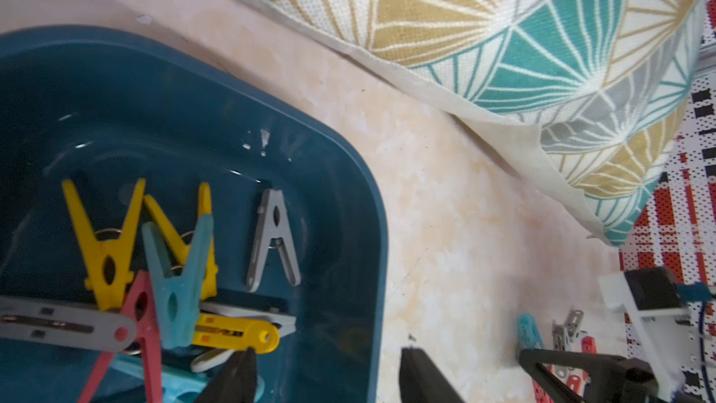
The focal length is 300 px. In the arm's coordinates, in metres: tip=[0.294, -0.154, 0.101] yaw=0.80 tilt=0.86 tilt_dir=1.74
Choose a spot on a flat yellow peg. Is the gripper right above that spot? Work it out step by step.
Flat yellow peg: pixel (234, 334)
Where the gripper would land: (258, 331)
Error right in the picture ~ -0.009 m
Error up in the picture ~ -0.001 m
Picture right, in the arm's axes = (cos(yaw), sin(yaw)) = (cos(0.80), sin(0.80)) = (0.697, 0.717)
Picture up, in the arm's axes = (-sin(yaw), cos(yaw)) = (-0.717, 0.697)
Move = error right * picture right + error up * picture up = -0.009 * (0.697, 0.717) + (-0.001) * (-0.717, 0.697) = (-0.006, -0.007) m
Goal = tip + move = (0.294, -0.154) + (-0.006, -0.007) = (0.288, -0.161) m
Length of the move = sqrt((-0.006)**2 + (-0.007)**2) = 0.009 m
Lined up (within 0.02 m)? 0.009 < 0.02, so yes
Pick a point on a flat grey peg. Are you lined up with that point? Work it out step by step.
Flat grey peg: pixel (49, 322)
Where the gripper would land: (258, 331)
Error right in the picture ~ -0.078 m
Error up in the picture ~ 0.010 m
Picture right, in the arm's axes = (cos(yaw), sin(yaw)) = (cos(0.80), sin(0.80)) = (0.697, 0.717)
Picture up, in the arm's axes = (-sin(yaw), cos(yaw)) = (-0.717, 0.697)
Move = error right * picture right + error up * picture up = -0.078 * (0.697, 0.717) + 0.010 * (-0.717, 0.697) = (-0.062, -0.049) m
Goal = tip + move = (0.294, -0.154) + (-0.062, -0.049) = (0.232, -0.203) m
Length of the move = sqrt((-0.062)**2 + (-0.049)**2) = 0.079 m
Lined up (within 0.02 m)? 0.079 >= 0.02, so no
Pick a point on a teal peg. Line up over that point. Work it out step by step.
Teal peg: pixel (179, 284)
Where the gripper would land: (258, 331)
Error right in the picture ~ -0.035 m
Error up in the picture ~ 0.022 m
Picture right, in the arm's axes = (cos(yaw), sin(yaw)) = (cos(0.80), sin(0.80)) = (0.697, 0.717)
Picture up, in the arm's axes = (-sin(yaw), cos(yaw)) = (-0.717, 0.697)
Move = error right * picture right + error up * picture up = -0.035 * (0.697, 0.717) + 0.022 * (-0.717, 0.697) = (-0.040, -0.010) m
Goal = tip + move = (0.294, -0.154) + (-0.040, -0.010) = (0.254, -0.164) m
Length of the move = sqrt((-0.040)**2 + (-0.010)**2) = 0.041 m
Lined up before the move (within 0.02 m)? 0.041 >= 0.02, so no
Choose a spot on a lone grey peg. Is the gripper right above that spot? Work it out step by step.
Lone grey peg: pixel (274, 242)
Where the gripper would land: (258, 331)
Error right in the picture ~ 0.020 m
Error up in the picture ~ 0.041 m
Picture right, in the arm's axes = (cos(yaw), sin(yaw)) = (cos(0.80), sin(0.80)) = (0.697, 0.717)
Picture up, in the arm's axes = (-sin(yaw), cos(yaw)) = (-0.717, 0.697)
Move = error right * picture right + error up * picture up = 0.020 * (0.697, 0.717) + 0.041 * (-0.717, 0.697) = (-0.015, 0.043) m
Goal = tip + move = (0.294, -0.154) + (-0.015, 0.043) = (0.279, -0.111) m
Length of the move = sqrt((-0.015)**2 + 0.043**2) = 0.046 m
Lined up (within 0.02 m)? 0.046 >= 0.02, so no
